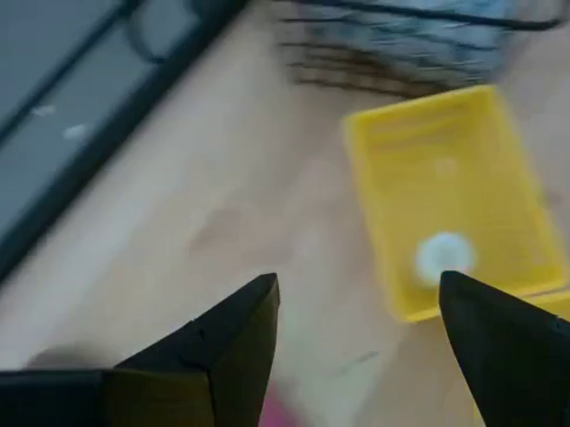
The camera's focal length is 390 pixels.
<question>What is the distance between the camera and the surface at <422, 365> in centimeters? Round it. Just the number.</question>
<answer>27</answer>
<question>What is the distance between the camera and the surface at <537, 87> in centimeters? Round it. Just the number.</question>
<answer>31</answer>
<question>What is the distance between the camera and the surface at <393, 118> in centimeters? Round it. Just the number.</question>
<answer>27</answer>
<question>What is the distance between the camera and the surface at <386, 122> in centimeters? Round it. Just the number.</question>
<answer>28</answer>
<question>What is the distance between the camera and the surface at <534, 215> in centimeters? Round it. Just the number.</question>
<answer>23</answer>
<question>What is the distance between the camera and the surface at <248, 56> in centimeters? Round it. Just the number.</question>
<answer>37</answer>
<question>Q: distance between the surface at <393, 68> and the surface at <386, 122> in centimeters? Round it. Just the number.</question>
<answer>6</answer>
